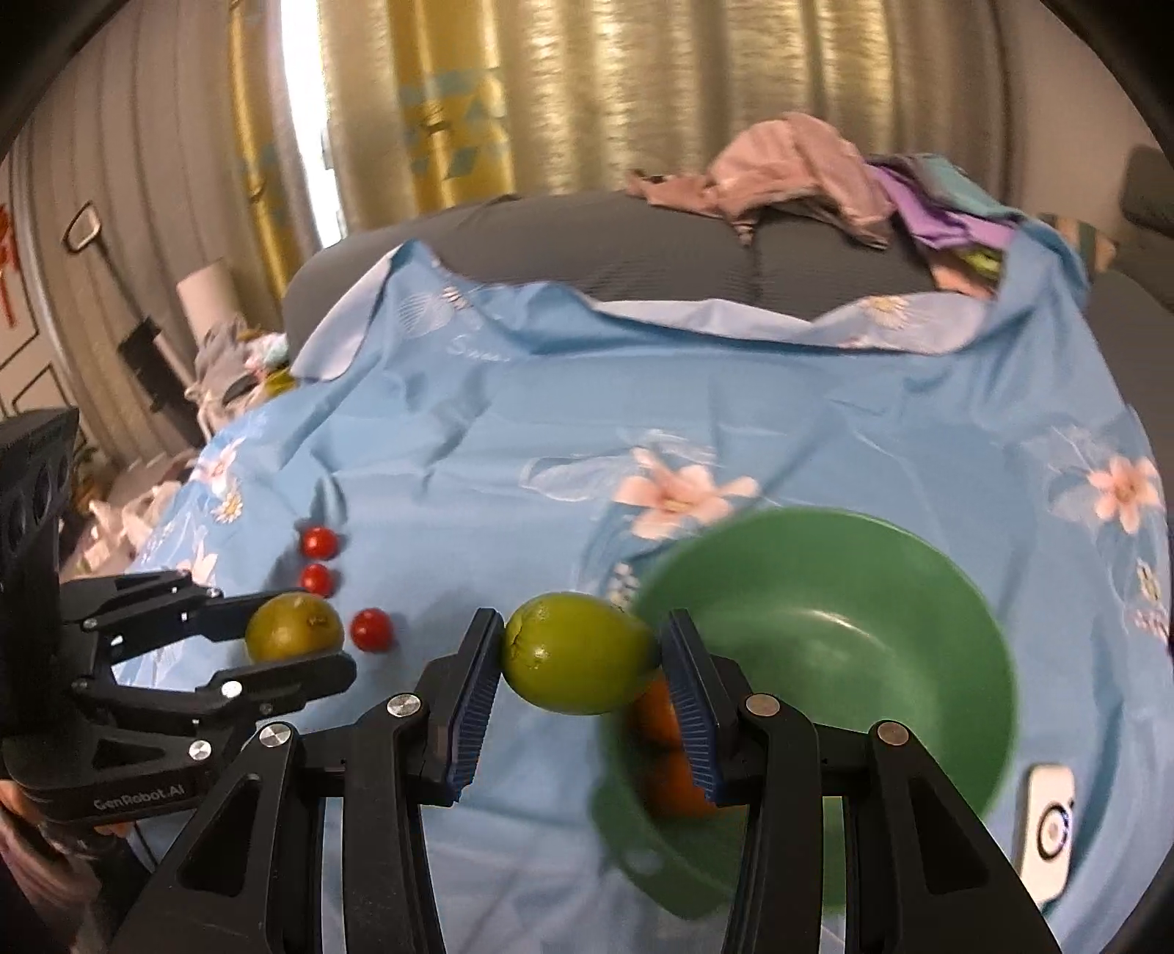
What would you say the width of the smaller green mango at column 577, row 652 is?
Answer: 3.9 centimetres.
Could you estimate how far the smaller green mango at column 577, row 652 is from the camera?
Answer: 10.2 centimetres.
